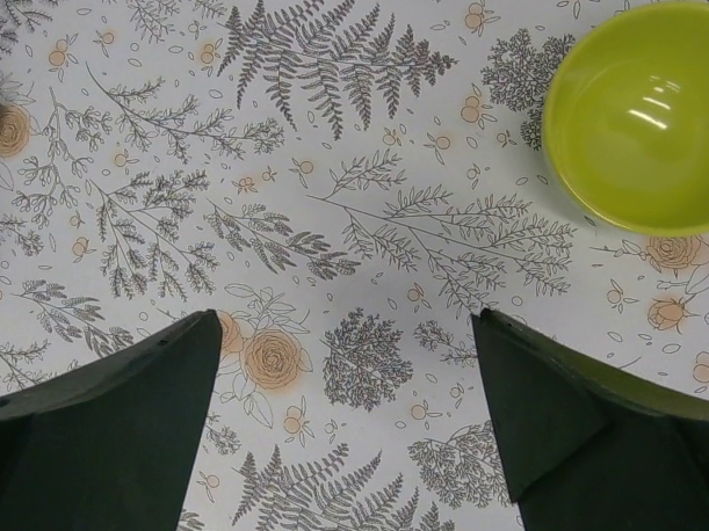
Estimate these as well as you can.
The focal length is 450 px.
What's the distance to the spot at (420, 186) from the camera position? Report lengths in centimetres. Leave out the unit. 28.3
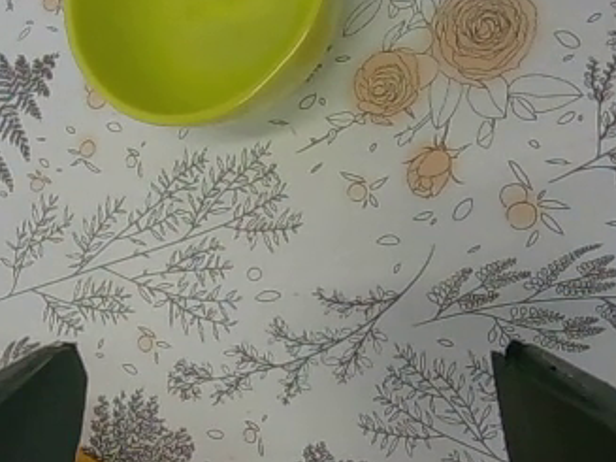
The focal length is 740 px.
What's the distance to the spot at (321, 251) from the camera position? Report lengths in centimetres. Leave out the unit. 29.6
